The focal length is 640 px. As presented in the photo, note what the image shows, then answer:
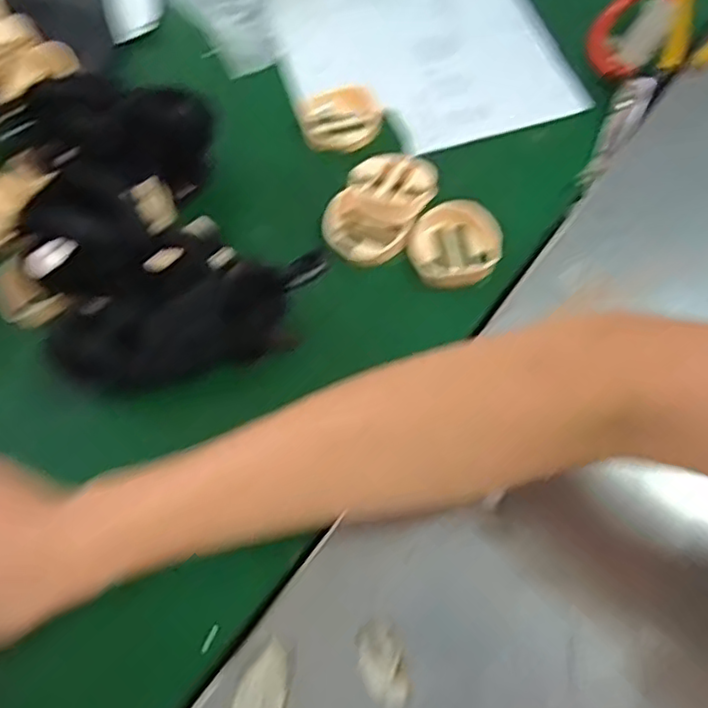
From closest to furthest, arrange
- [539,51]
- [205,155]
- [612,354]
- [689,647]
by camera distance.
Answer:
[612,354] < [689,647] < [205,155] < [539,51]

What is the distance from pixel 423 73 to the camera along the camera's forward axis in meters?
0.520

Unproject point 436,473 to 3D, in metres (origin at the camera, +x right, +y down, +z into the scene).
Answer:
(0.036, 0.052, 0.276)

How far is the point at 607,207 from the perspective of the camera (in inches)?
16.73

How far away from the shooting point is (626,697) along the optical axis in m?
0.361

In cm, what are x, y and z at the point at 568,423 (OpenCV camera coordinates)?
(8.6, 2.8, 25.6)

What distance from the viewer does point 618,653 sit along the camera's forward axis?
0.369 metres

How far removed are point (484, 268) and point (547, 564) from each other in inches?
7.46

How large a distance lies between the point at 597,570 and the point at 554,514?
4.0 cm

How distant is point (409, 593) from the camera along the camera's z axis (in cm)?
39.1

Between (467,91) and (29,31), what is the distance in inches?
13.73

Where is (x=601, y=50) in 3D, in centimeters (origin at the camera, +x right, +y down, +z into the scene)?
(20.0, -24.6, 51.2)

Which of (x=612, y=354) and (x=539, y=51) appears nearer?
(x=612, y=354)

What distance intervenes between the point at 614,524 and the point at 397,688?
159 mm

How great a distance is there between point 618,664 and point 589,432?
0.639 ft

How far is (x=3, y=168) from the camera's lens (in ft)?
1.498

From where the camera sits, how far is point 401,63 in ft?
1.720

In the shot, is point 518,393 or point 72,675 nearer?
point 518,393

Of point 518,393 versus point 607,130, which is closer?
point 518,393

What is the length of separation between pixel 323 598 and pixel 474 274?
0.225m

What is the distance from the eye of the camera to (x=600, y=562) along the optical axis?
0.378m

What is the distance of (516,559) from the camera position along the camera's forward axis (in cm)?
38.9

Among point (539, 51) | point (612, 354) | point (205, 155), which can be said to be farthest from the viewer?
point (539, 51)
